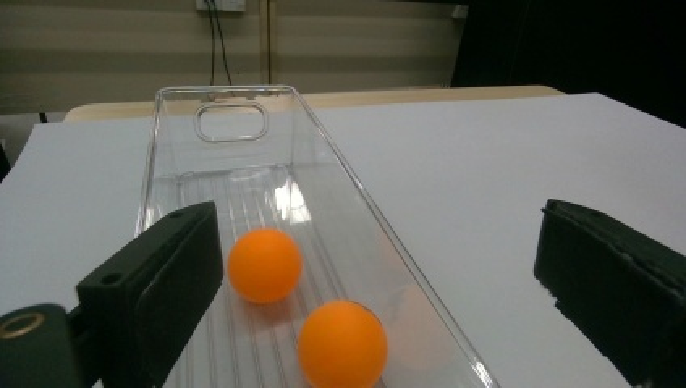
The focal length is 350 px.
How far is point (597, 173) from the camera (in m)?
0.372
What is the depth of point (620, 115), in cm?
53.0
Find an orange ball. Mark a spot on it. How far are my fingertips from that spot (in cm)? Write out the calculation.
Where the fingertips would meet: pixel (373, 217), depth ≈ 11.4 cm
Orange ball: pixel (262, 262), depth ≈ 17.9 cm
Forward = object depth − fingertip depth = 17.9 − 11.4 = 6.5 cm
Right of the fingertips ≈ -5.0 cm
Down from the fingertips ≈ 2.7 cm
Straight-line distance = √(forward² + right² + down²) = √(6.5² + (-5.0)² + 2.7²) = 8.6 cm
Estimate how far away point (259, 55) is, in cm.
146.0
